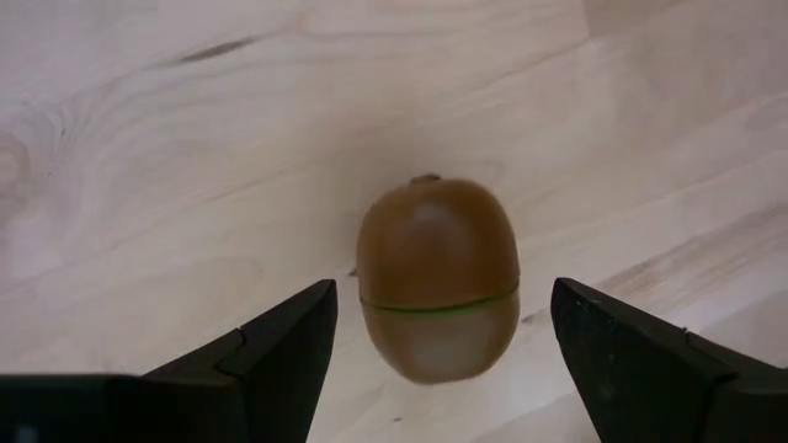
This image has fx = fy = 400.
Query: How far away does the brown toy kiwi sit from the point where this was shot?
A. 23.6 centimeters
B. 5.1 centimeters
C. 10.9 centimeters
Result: C
